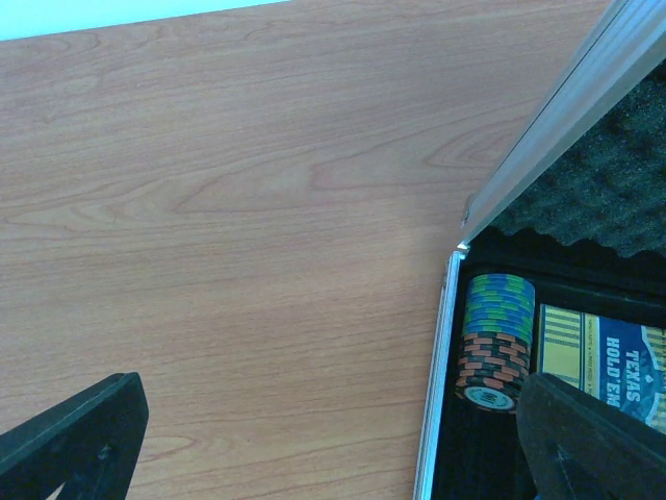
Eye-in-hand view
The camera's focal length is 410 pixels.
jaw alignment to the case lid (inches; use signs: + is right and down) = +2.8, -2.9
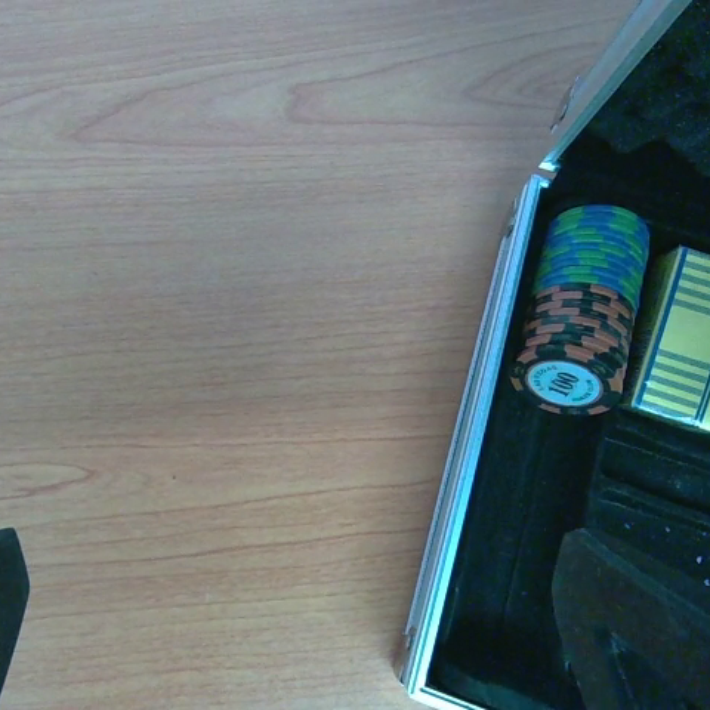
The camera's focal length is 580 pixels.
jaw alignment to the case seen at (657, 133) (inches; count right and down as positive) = +4.8, -2.3
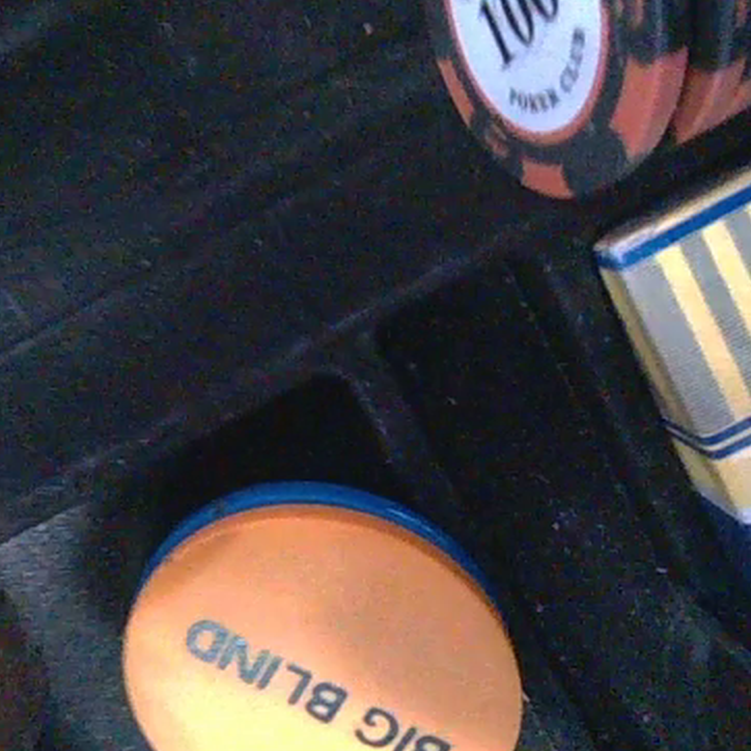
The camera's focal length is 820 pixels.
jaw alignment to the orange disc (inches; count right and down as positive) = -0.1, +0.3
